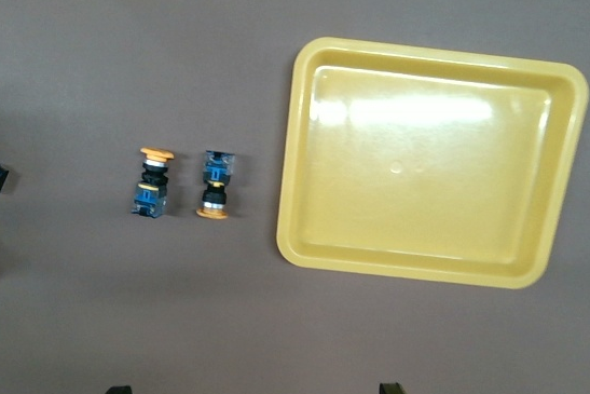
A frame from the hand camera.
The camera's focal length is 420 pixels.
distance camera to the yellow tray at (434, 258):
531 mm
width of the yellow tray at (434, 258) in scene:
333 mm
